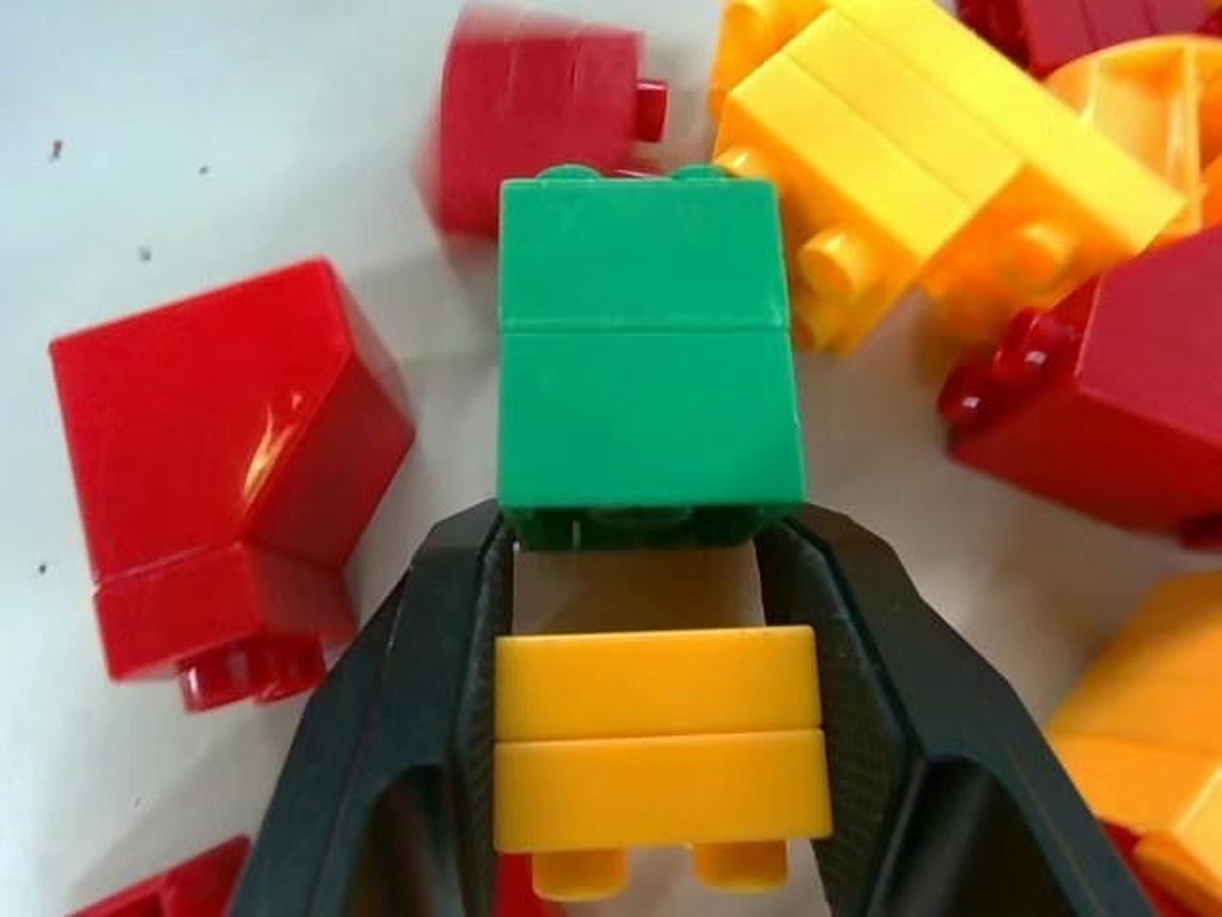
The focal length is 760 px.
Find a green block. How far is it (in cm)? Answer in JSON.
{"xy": [652, 434], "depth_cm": 7.7}
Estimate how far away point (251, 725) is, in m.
0.100
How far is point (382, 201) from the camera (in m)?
0.121
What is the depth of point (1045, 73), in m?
0.110
